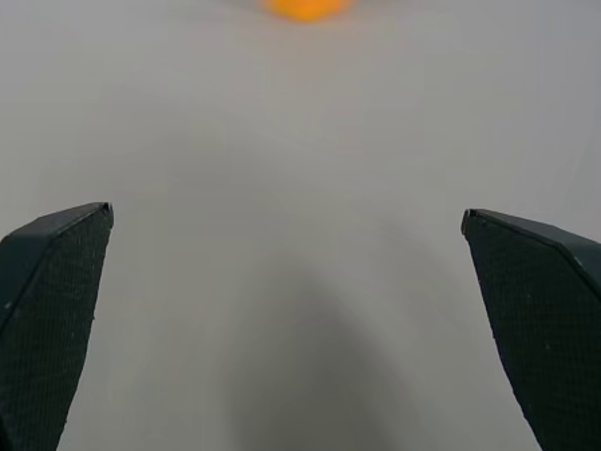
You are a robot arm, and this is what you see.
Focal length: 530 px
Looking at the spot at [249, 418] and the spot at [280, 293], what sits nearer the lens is the spot at [249, 418].
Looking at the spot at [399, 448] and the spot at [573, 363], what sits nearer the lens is the spot at [573, 363].
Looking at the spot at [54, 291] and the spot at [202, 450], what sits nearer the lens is the spot at [54, 291].
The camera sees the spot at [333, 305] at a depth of 13 cm.
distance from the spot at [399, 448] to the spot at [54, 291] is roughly 7 cm
